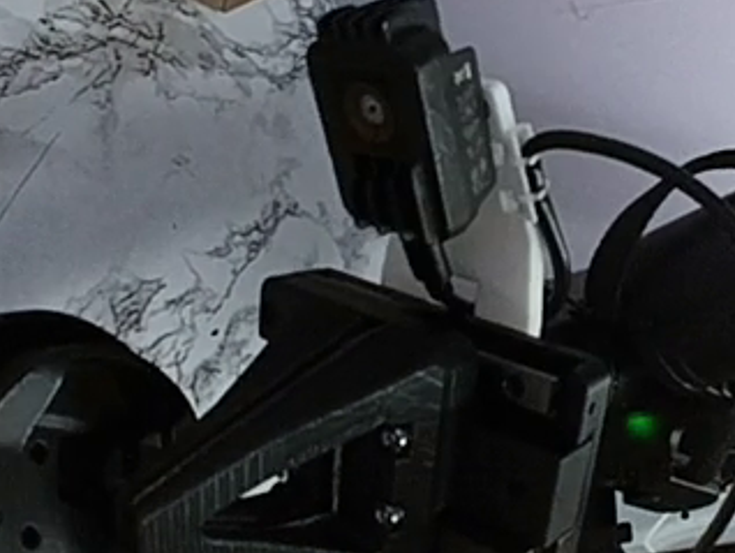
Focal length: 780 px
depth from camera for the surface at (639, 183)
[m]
0.617m.
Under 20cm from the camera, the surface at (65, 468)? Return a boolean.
True
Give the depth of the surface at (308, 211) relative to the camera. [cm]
49.9cm.
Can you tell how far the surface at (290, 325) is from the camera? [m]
0.198m.
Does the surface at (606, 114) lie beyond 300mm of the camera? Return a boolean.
True
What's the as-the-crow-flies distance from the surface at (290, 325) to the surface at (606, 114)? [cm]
48.6cm.
